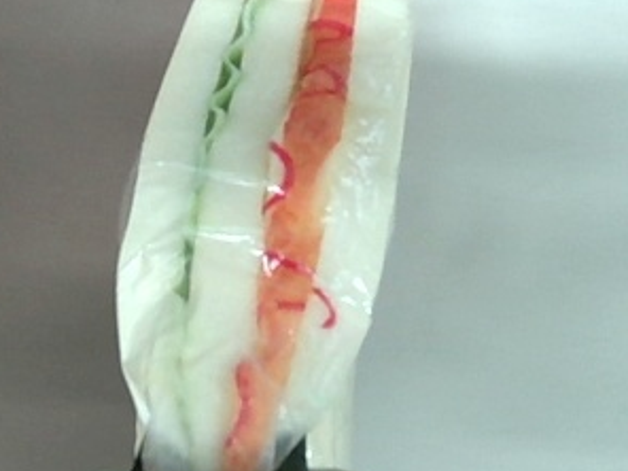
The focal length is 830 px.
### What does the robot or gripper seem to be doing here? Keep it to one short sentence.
It looks like it's picking up or holding a wrapped sandwich, though one photo can't confirm which.

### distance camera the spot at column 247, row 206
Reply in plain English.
Seen from the camera, the spot at column 247, row 206 lies at a depth of 5.5 inches.

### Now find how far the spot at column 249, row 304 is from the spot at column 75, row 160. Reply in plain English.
The 3D distance between the spot at column 75, row 160 and the spot at column 249, row 304 comes to 6.5 inches.

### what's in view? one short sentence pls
A sandwich in clear plastic wrap, with dark bits at the bottom edge that may be the gripper, against a plain grey background.

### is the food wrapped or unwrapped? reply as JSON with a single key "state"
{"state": "wrapped"}

